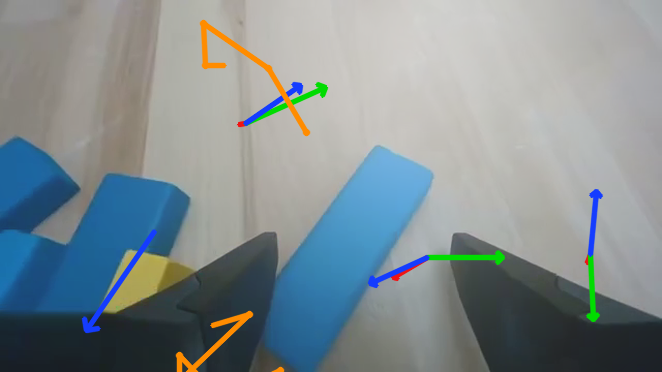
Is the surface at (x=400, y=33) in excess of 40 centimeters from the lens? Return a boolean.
False

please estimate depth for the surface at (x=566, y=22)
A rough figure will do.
Around 16 centimeters

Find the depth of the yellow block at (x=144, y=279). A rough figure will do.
Around 10 centimeters

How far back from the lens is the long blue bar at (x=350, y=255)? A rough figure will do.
Around 10 centimeters

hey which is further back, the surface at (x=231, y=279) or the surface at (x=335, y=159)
The surface at (x=335, y=159)

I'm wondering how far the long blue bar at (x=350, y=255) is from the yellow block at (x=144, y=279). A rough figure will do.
Around 6 centimeters

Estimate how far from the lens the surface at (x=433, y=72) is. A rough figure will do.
Around 15 centimeters

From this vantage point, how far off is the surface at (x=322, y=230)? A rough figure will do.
Around 11 centimeters

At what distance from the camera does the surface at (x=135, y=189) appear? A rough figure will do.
Around 12 centimeters

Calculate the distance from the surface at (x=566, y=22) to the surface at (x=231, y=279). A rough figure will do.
Around 19 centimeters

